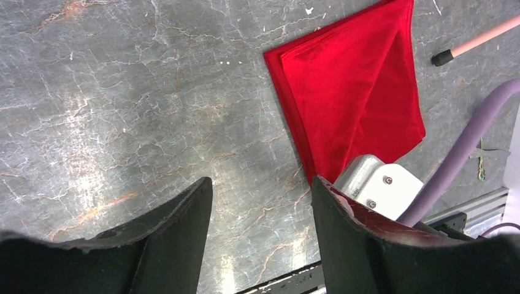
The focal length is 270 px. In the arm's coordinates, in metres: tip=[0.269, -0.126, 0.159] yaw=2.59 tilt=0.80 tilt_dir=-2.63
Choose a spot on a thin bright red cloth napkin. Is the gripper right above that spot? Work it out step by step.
Thin bright red cloth napkin: pixel (341, 70)
Where the gripper would land: (197, 140)
Error right in the picture ≈ 0.186 m
Error up in the picture ≈ 0.077 m
Picture right, in the arm's axes = (cos(yaw), sin(yaw)) = (cos(2.59), sin(2.59)) = (-0.852, 0.524)
Picture up, in the arm's axes = (-sin(yaw), cos(yaw)) = (-0.524, -0.852)
Move = error right * picture right + error up * picture up = 0.186 * (-0.852, 0.524) + 0.077 * (-0.524, -0.852) = (-0.199, 0.032) m
Target = tip + move = (0.269, -0.126) + (-0.199, 0.032) = (0.070, -0.094) m
Length of the move = sqrt((-0.199)^2 + 0.032^2) = 0.202 m
Lined up (within 0.02 m)? 0.202 >= 0.02, so no
